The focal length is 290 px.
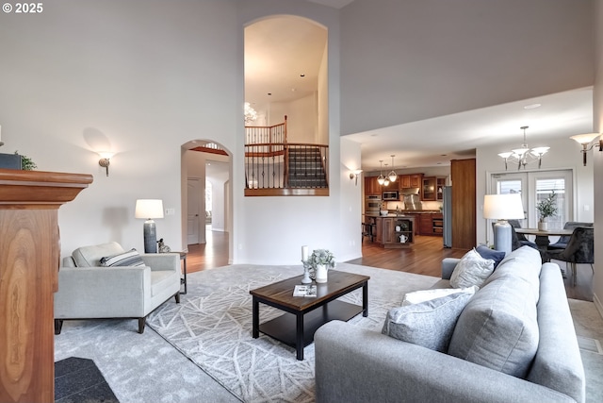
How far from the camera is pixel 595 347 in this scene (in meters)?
2.52

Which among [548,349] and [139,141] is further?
[139,141]

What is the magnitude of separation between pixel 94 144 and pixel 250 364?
12.8 feet

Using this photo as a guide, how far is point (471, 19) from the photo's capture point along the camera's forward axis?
4.43 meters

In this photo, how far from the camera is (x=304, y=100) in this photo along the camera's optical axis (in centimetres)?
1015

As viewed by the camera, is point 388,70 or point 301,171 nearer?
point 388,70

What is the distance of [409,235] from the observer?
8219 mm

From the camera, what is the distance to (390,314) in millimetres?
1426

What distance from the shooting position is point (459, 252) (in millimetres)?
7289

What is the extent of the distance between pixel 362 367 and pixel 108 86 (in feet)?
16.5

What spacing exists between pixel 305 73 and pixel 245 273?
596 cm

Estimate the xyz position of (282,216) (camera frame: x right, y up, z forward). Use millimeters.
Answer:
(-387, -302, 5855)

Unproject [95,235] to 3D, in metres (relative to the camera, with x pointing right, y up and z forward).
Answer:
(-2.97, -0.49, 4.22)

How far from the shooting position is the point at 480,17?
4359 mm

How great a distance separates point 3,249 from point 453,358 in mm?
1432

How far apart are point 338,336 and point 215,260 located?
210 inches

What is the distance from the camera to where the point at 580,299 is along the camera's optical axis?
146 inches

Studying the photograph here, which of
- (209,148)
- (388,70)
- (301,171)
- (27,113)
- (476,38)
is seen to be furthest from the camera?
(209,148)

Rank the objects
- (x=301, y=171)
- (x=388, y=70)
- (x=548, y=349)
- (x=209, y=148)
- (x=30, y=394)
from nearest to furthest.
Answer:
1. (x=30, y=394)
2. (x=548, y=349)
3. (x=388, y=70)
4. (x=301, y=171)
5. (x=209, y=148)

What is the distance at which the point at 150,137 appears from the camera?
478 centimetres

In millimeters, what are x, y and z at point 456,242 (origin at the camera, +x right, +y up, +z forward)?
(4074, -1065, 7684)

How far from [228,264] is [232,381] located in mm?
3930

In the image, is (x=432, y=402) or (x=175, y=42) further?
(x=175, y=42)
